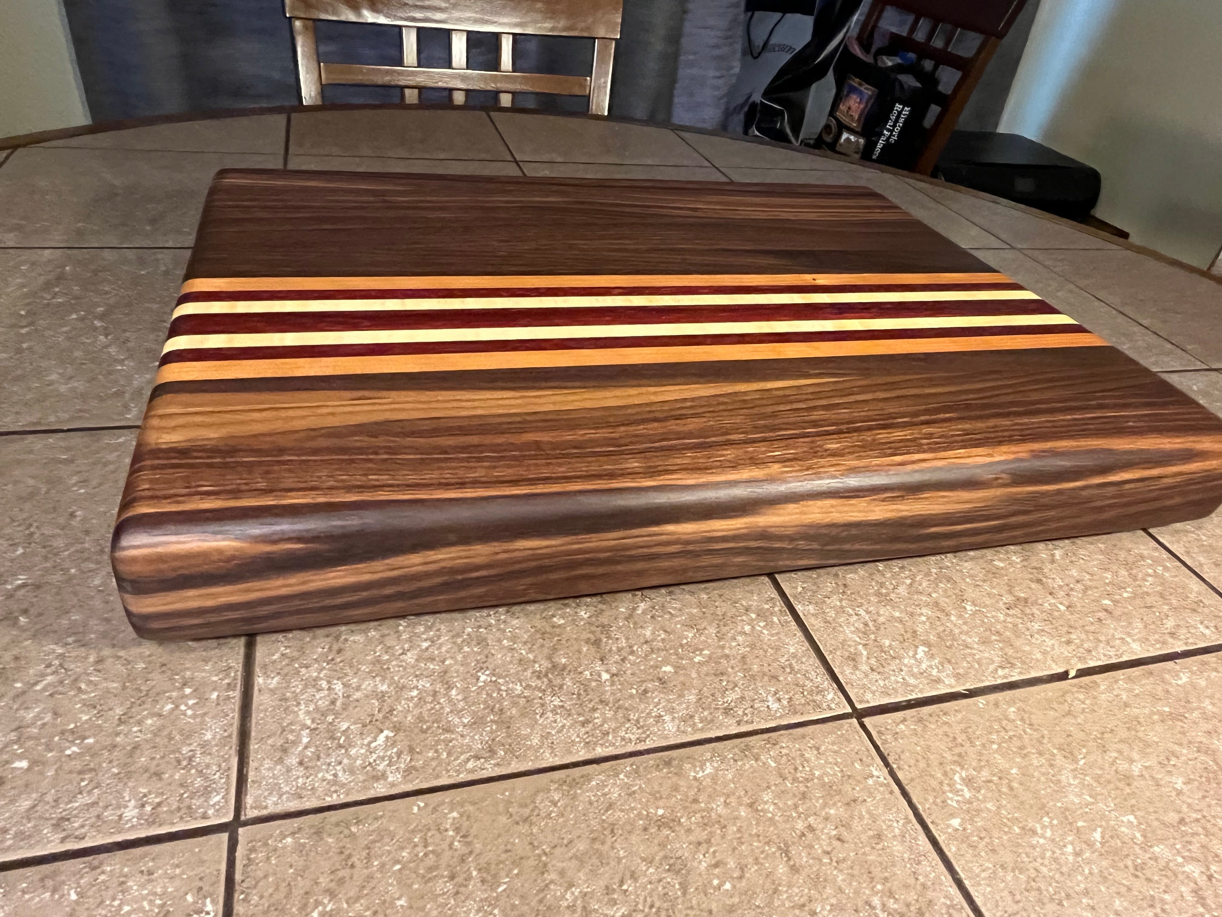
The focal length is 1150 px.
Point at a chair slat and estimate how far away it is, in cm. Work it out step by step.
Location: (455, 78)
Edges: (323, 73), (589, 86)
Span in the image = sqrt((589 - 323)^2 + (86 - 73)^2) = 266 px
Physical span: about 35.2 cm
Depth = focal length * physical span / span in the image = 1150 * 35.2 / 266 = 152.2 cm
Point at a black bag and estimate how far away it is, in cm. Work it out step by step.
Location: (879, 108)
Edges: (871, 162), (886, 48)
Span in the image = sqrt((886 - 871)^2 + (162 - 48)^2) = 115 px
Physical span: about 28.2 cm
Depth = focal length * physical span / span in the image = 1150 * 28.2 / 115 = 282.0 cm
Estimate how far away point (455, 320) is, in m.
0.785
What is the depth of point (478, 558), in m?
0.656
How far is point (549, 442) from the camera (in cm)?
68.1
